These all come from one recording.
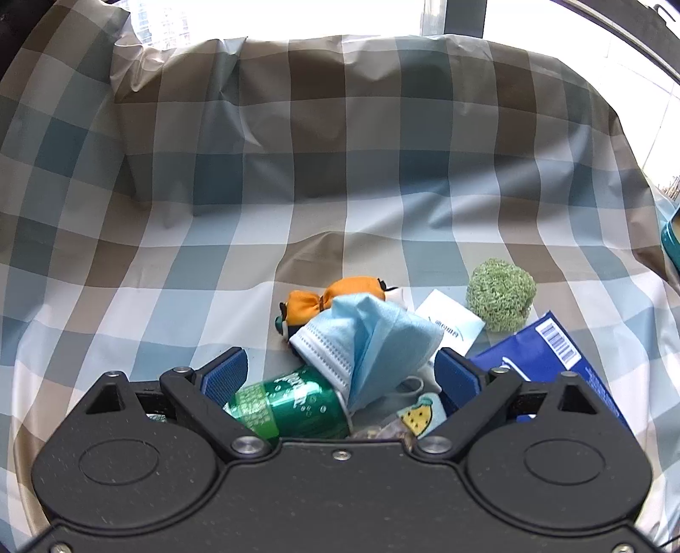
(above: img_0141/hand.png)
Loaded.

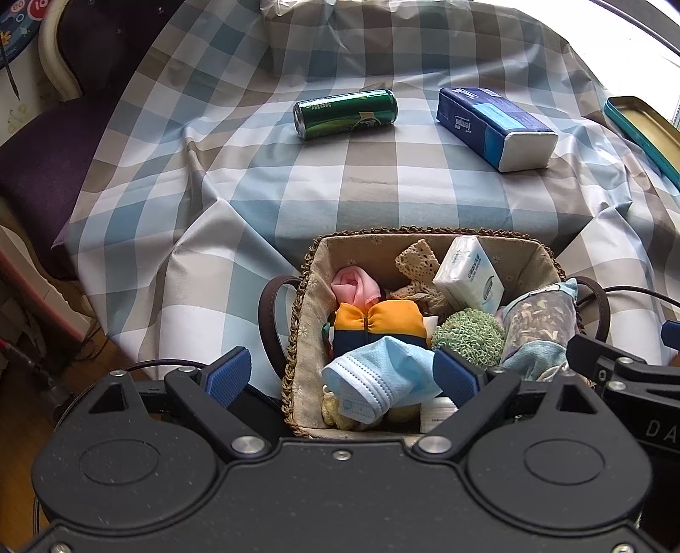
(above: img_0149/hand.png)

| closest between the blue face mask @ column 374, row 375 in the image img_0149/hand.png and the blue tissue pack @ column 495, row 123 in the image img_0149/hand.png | the blue face mask |
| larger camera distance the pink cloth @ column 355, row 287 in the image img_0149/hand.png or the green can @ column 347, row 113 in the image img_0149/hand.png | the green can |
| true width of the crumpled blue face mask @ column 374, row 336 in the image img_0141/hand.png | 2.4 inches |
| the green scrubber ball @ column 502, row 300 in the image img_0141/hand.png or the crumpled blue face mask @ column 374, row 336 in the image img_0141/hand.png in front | the crumpled blue face mask |
